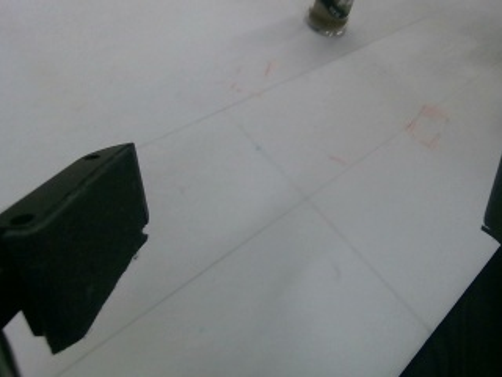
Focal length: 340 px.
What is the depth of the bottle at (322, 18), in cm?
31.5
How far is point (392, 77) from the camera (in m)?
0.310
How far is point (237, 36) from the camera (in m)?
0.298
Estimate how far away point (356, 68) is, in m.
0.307
